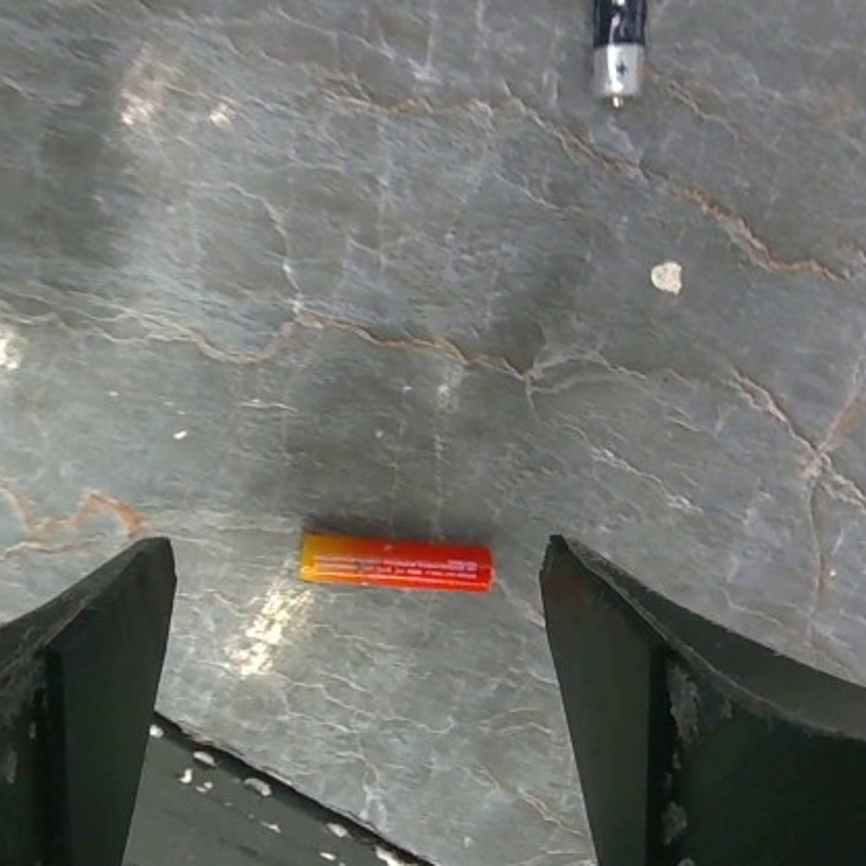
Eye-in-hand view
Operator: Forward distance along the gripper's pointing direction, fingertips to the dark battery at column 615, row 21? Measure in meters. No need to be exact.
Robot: Approx. 0.08m
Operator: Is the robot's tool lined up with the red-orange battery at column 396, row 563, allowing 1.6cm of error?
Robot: No
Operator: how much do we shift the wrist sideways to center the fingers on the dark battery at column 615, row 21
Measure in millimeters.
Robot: 50mm right
